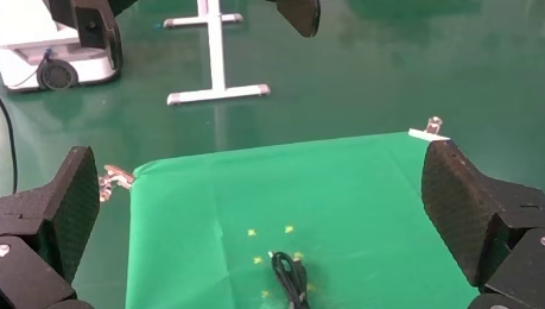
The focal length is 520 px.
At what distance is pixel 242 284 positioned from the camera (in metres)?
0.728

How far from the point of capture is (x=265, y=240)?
798mm

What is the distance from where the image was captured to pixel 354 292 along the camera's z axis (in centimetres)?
71.9

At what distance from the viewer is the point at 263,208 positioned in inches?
33.85

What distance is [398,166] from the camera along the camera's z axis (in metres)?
0.956

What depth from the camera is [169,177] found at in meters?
0.915

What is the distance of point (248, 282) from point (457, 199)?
62.5 cm

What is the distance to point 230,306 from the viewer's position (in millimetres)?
698

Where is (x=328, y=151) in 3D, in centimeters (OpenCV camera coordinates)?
(10.3, -0.7, 99.4)

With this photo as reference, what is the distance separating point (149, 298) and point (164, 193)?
224 millimetres

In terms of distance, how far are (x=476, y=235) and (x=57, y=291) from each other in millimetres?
93

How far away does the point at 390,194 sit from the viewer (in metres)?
0.893

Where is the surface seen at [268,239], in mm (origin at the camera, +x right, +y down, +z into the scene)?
(-7, 129, 802)

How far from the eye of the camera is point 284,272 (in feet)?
2.418

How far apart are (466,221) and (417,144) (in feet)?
3.012

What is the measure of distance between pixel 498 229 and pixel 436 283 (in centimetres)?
66.0

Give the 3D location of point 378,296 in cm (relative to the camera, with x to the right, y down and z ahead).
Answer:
(13.9, 18.9, 71.5)
